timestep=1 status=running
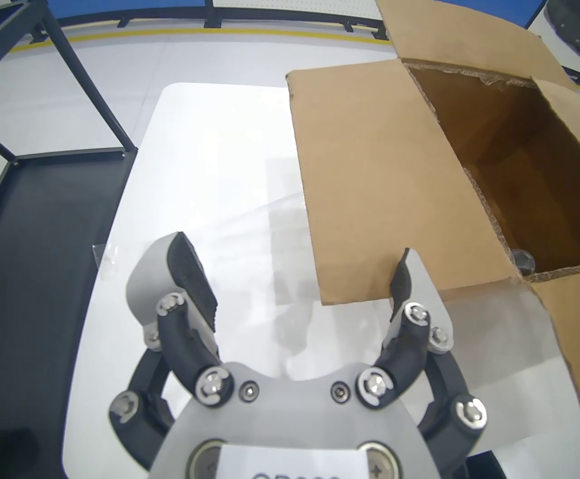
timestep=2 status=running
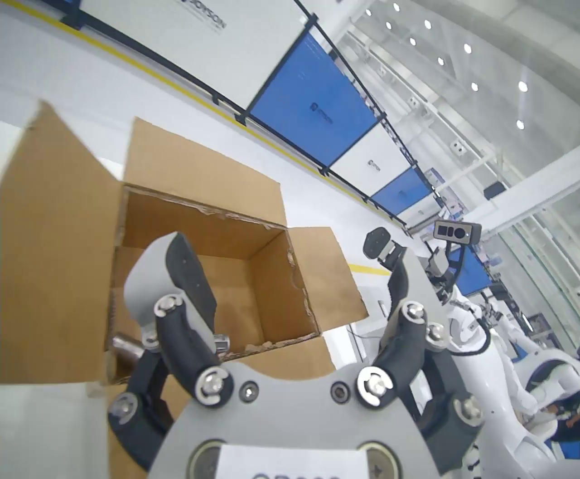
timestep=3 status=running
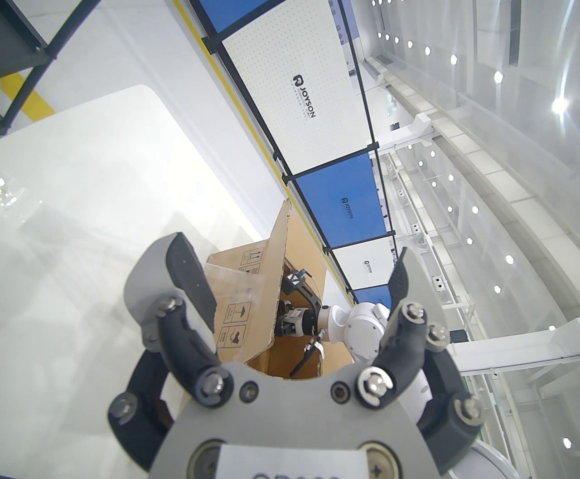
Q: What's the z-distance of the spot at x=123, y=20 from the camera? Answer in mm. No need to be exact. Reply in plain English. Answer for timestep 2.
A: The spot at x=123, y=20 appears at a camera distance of 1480 mm.
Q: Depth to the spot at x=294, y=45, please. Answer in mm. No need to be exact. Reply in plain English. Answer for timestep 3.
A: From the lens, the spot at x=294, y=45 is about 1824 mm away.
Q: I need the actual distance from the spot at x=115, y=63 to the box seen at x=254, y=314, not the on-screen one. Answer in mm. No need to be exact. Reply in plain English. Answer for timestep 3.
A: As the crow flies, the spot at x=115, y=63 to the box seen at x=254, y=314 is 1554 mm.
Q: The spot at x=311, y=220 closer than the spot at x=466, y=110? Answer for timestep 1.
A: yes
